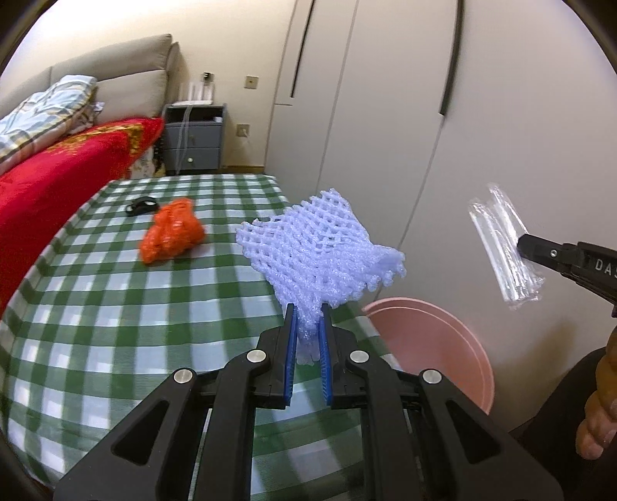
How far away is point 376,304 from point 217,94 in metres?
1.532

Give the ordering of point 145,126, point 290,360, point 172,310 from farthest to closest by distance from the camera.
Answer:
point 145,126 > point 172,310 > point 290,360

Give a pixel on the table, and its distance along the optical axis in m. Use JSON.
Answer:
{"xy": [115, 308], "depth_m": 0.197}

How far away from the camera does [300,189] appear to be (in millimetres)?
974

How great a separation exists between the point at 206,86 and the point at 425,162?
1.428 metres

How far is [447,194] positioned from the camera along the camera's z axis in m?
0.355

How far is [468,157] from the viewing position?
300 mm

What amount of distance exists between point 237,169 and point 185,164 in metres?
0.489

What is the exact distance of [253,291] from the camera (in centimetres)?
27.3

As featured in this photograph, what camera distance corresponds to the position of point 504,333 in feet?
0.833

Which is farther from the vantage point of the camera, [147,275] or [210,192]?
[210,192]

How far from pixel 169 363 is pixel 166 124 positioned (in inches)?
47.40

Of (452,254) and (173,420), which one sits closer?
(173,420)

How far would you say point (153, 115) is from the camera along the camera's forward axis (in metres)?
0.862

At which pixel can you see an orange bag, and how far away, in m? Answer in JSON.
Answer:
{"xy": [171, 231], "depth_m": 0.265}

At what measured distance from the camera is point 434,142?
35.9cm

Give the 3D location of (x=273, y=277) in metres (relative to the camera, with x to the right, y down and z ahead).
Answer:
(-0.023, 0.017, 0.152)

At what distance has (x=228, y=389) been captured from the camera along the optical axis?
59mm

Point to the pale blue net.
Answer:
[319,251]

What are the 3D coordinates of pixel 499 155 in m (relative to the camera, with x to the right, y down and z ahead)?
(0.285, -0.143, 0.246)
